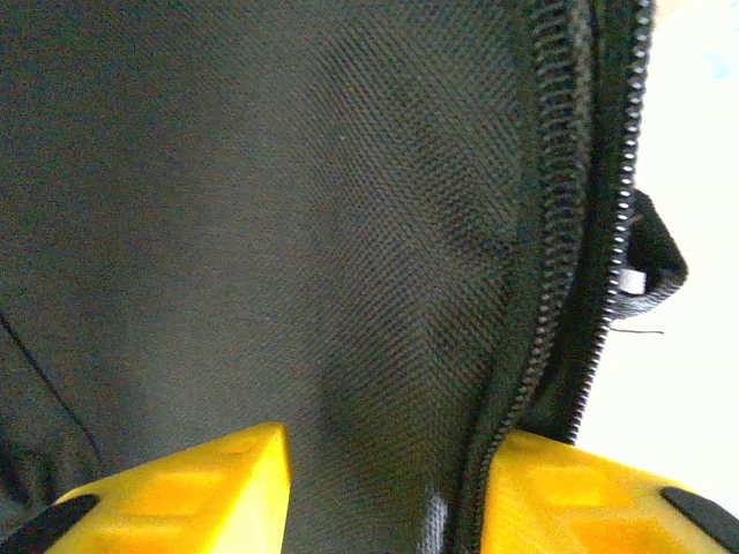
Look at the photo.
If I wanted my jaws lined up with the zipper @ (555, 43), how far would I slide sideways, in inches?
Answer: Right 0.9 in.
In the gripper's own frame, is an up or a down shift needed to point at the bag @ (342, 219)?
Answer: Up.
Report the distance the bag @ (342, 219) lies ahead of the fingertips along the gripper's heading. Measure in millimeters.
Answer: About 15 mm.
